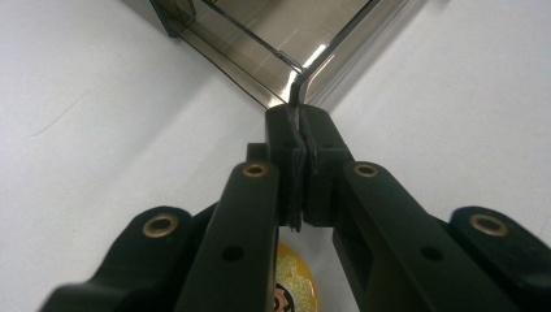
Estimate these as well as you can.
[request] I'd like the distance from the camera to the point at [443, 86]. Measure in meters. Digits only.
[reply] 0.120
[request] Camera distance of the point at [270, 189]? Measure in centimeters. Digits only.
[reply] 6.6
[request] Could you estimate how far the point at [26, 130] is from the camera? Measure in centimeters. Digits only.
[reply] 11.5
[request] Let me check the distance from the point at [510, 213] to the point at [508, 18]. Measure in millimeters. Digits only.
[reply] 91
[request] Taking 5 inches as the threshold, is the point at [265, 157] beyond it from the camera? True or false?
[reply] False.
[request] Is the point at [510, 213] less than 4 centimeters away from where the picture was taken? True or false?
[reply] False.
